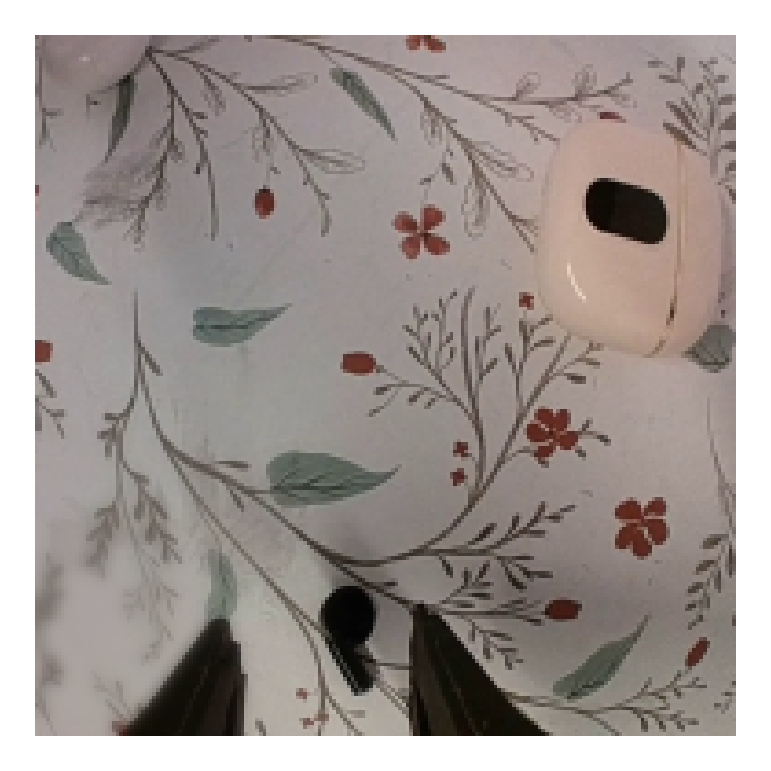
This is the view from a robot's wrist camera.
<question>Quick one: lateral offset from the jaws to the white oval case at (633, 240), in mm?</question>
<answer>Right 63 mm</answer>
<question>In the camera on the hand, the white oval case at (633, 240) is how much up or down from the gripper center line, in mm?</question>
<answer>Up 77 mm</answer>
